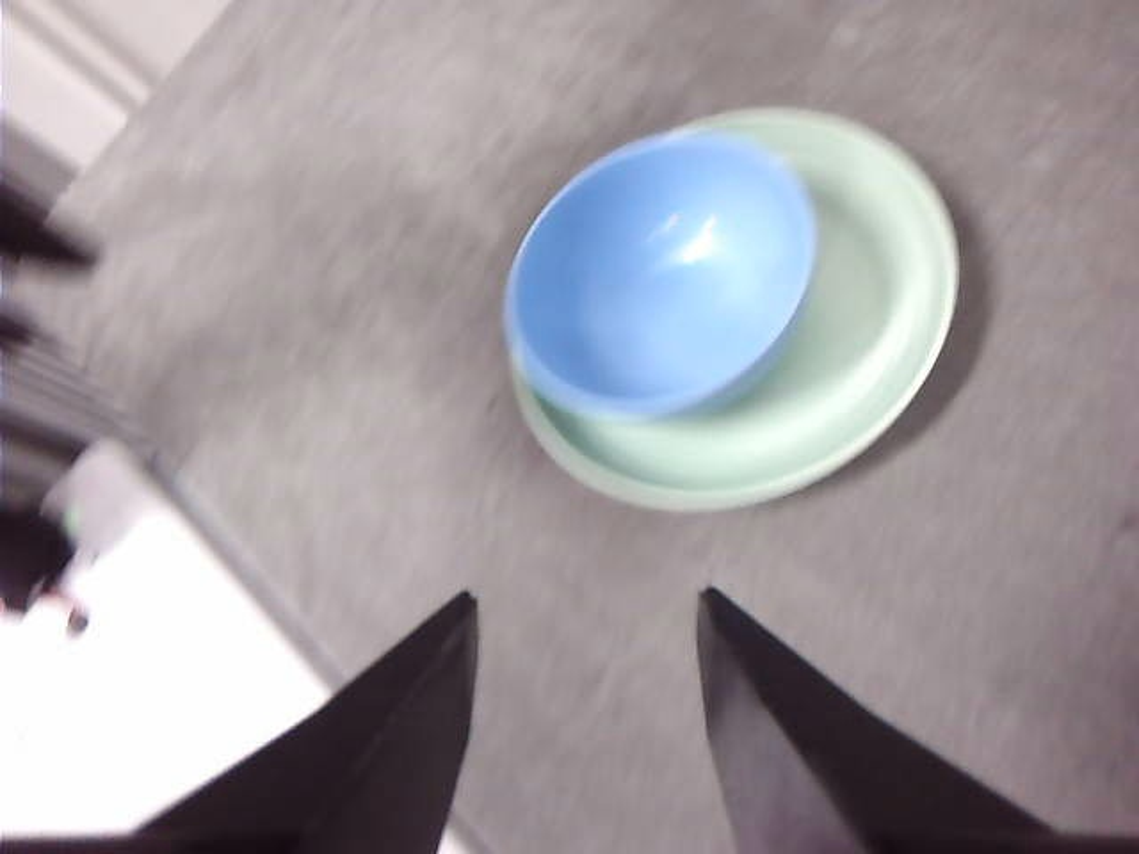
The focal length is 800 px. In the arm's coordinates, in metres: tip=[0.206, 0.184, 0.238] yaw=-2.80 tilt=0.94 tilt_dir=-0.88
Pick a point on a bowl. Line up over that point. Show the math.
Bowl: at (662, 271)
Where the gripper would land: (831, 756)
Offset right in the image ~ -0.047 m
Offset up in the image ~ 0.222 m
Image right, in the arm's axes = (cos(yaw), sin(yaw)) = (cos(-2.80), sin(-2.80)) = (-0.942, -0.335)
Image up, in the arm's axes = (-sin(yaw), cos(yaw)) = (0.335, -0.942)
Move = offset right * image right + offset up * image up = -0.047 * (-0.942, -0.335) + 0.222 * (0.335, -0.942) = (0.119, -0.193) m
Goal = tip + move = (0.206, 0.184) + (0.119, -0.193) = (0.325, -0.009) m
Length of the move = sqrt(0.119**2 + (-0.193)**2) = 0.227 m
Lined up before moving (within 0.02 m)? 0.227 >= 0.02, so no
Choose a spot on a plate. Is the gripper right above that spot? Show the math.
Plate: at (864, 346)
Where the gripper would land: (831, 756)
Offset right in the image ~ 0.038 m
Offset up in the image ~ 0.163 m
Image right, in the arm's axes = (cos(yaw), sin(yaw)) = (cos(-2.80), sin(-2.80)) = (-0.942, -0.335)
Image up, in the arm's axes = (-sin(yaw), cos(yaw)) = (0.335, -0.942)
Move = offset right * image right + offset up * image up = 0.038 * (-0.942, -0.335) + 0.163 * (0.335, -0.942) = (0.019, -0.166) m
Goal = tip + move = (0.206, 0.184) + (0.019, -0.166) = (0.225, 0.018) m
Length of the move = sqrt(0.019**2 + (-0.166)**2) = 0.167 m
Lined up (within 0.02 m)? 0.167 >= 0.02, so no
